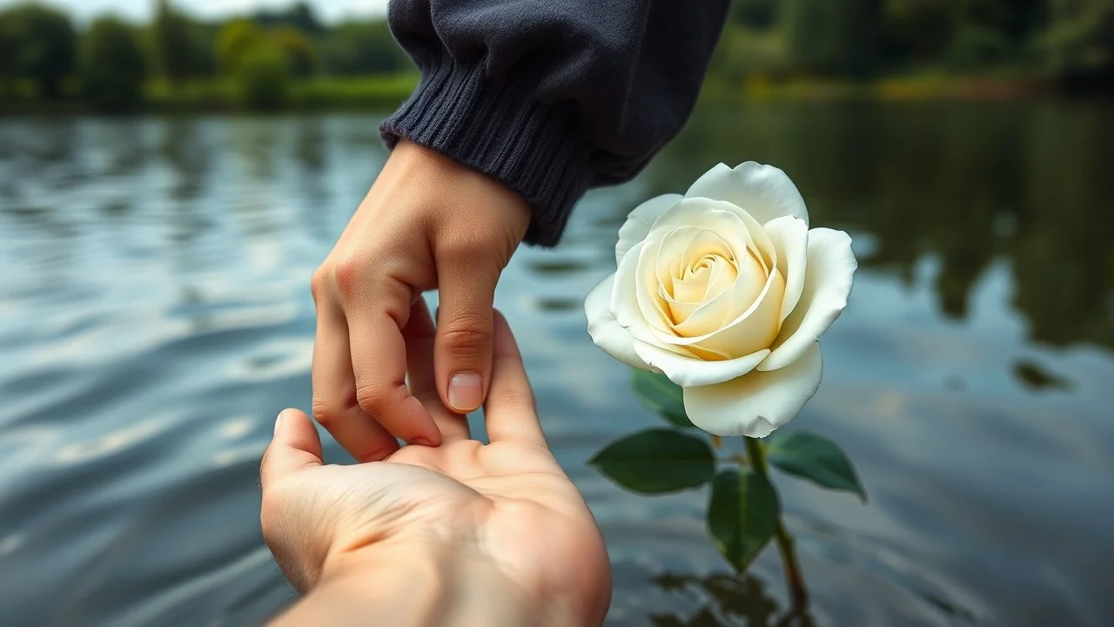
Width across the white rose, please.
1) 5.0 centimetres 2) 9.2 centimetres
2) 9.2 centimetres
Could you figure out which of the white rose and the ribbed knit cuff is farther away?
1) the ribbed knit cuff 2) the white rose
1) the ribbed knit cuff
